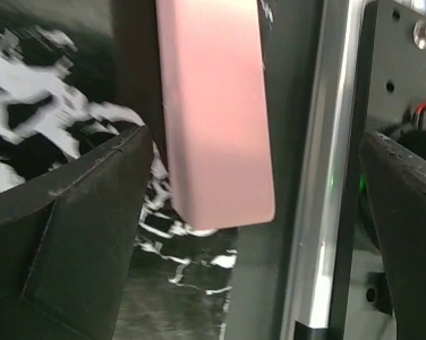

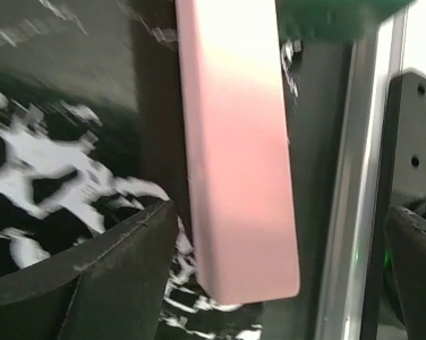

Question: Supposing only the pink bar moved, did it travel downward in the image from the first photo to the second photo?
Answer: Yes.

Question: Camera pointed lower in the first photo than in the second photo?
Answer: Yes.

